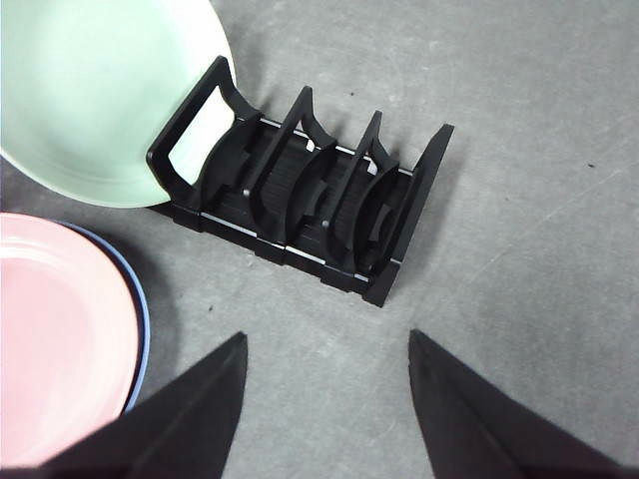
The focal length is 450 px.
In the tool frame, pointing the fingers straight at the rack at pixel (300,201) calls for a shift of 0.9in to the left and 1.1in down.
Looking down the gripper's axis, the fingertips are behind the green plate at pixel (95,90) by 9.2in.
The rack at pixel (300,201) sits 9.4in from the gripper's fingertips.
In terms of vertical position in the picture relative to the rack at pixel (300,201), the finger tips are further down.
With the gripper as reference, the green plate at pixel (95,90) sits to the left.
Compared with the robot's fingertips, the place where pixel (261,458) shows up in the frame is lower.
